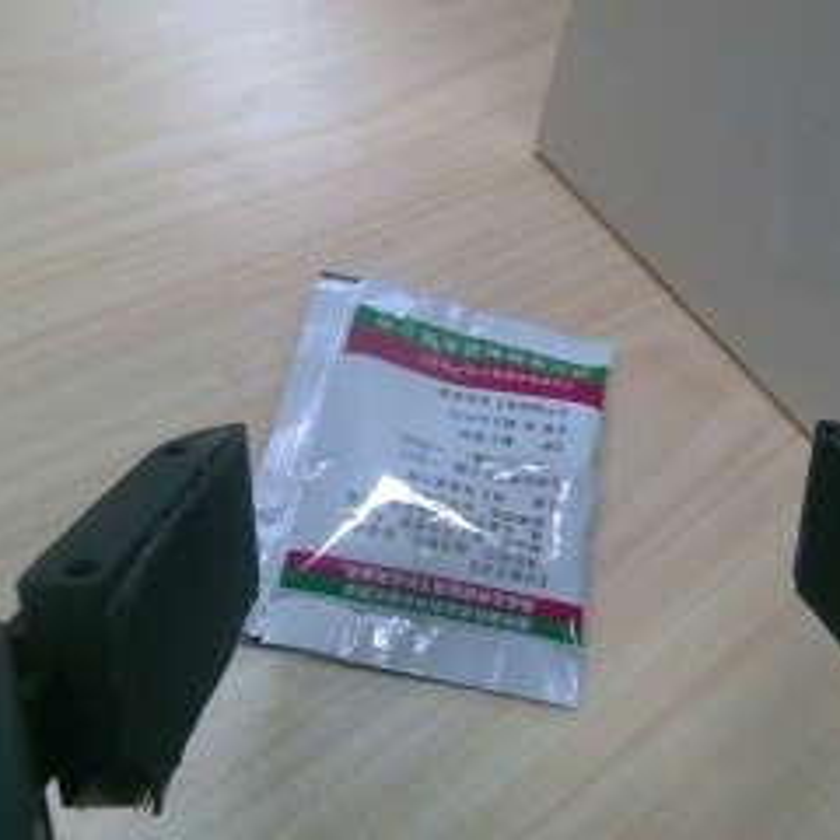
> Planning a pinch grasp on the packet @ [428, 467]: how wide is it, in centimeters? Roughly is fine.
7
> What depth does the camera see the packet @ [428, 467] at, in centimeters? Roughly is fine.
16
